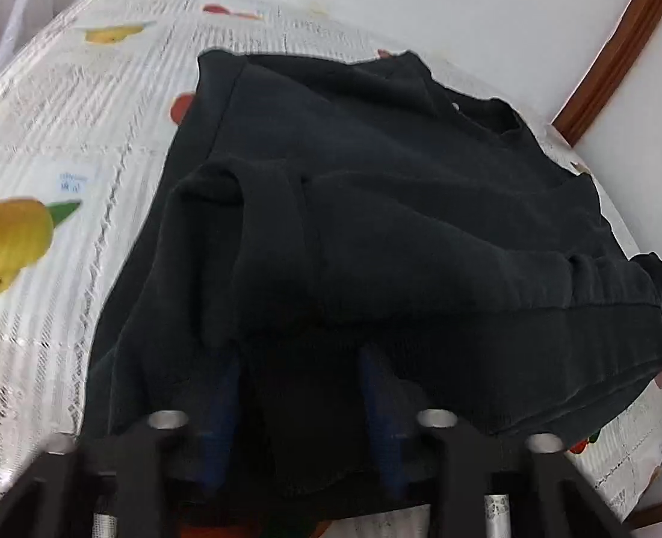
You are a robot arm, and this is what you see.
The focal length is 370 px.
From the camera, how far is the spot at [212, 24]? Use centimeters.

Its depth is about 32.1cm.

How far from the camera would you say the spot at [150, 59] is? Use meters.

Around 0.245m.

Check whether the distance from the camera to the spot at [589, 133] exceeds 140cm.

Nope.

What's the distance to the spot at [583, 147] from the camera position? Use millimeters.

About 697mm.

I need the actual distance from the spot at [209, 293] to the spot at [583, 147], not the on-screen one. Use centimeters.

Best guess: 91.5cm.

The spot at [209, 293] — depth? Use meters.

Approximately 0.120m.

